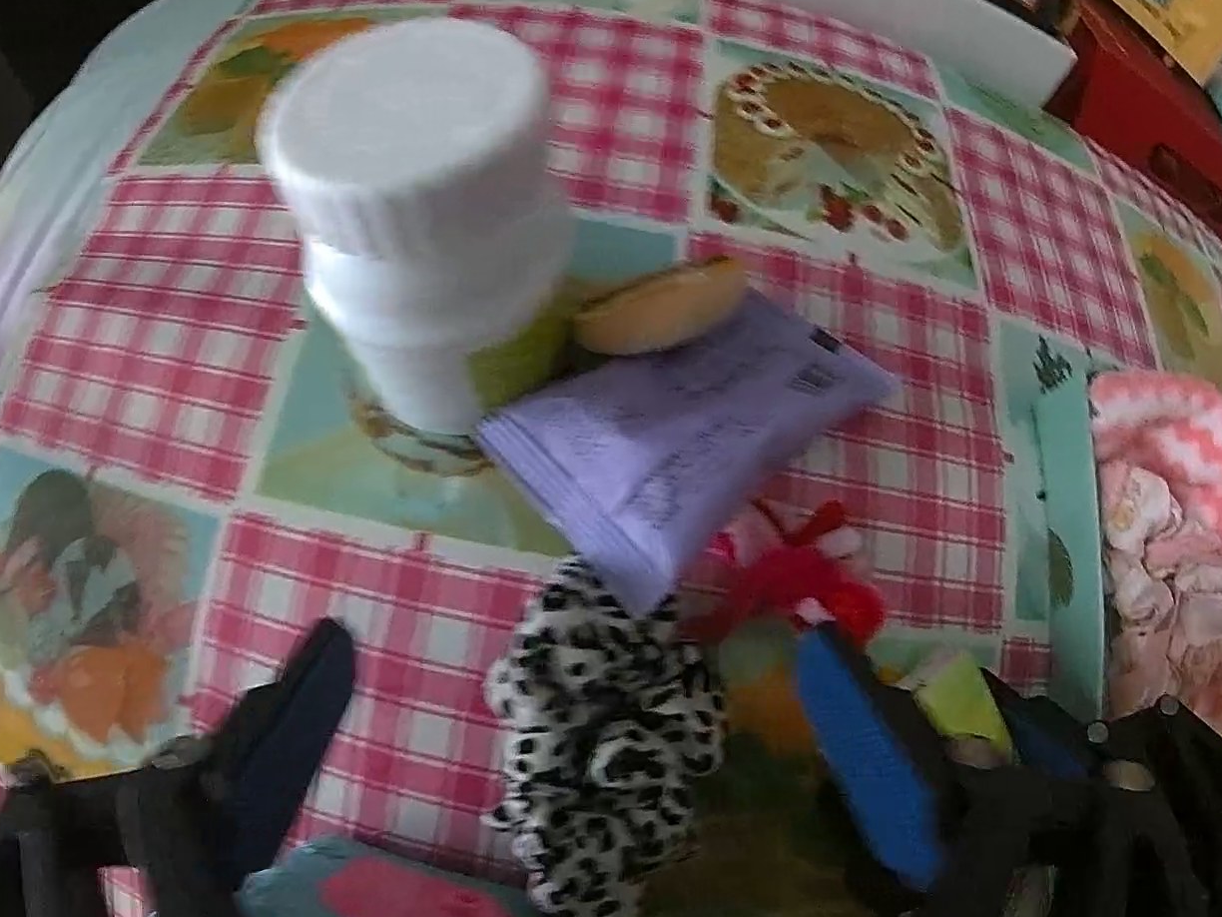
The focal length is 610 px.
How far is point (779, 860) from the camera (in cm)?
14.1
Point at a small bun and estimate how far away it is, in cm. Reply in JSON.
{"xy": [666, 308], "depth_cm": 15.0}
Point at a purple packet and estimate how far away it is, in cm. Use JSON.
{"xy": [638, 457], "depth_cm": 13.7}
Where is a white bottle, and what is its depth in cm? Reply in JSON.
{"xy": [405, 146], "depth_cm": 8.3}
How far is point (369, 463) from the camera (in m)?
0.174
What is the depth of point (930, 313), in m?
0.195
